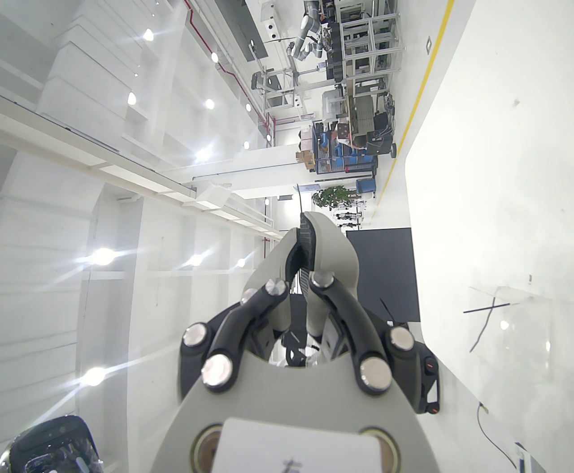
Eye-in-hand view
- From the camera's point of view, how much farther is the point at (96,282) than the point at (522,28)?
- 2.29 meters
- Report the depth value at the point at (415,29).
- 2.26 meters
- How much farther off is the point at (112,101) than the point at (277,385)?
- 2.55 meters
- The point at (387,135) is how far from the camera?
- 3.84 meters
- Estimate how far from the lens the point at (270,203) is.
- 6.34 meters
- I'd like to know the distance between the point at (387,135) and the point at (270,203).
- 3.59 meters
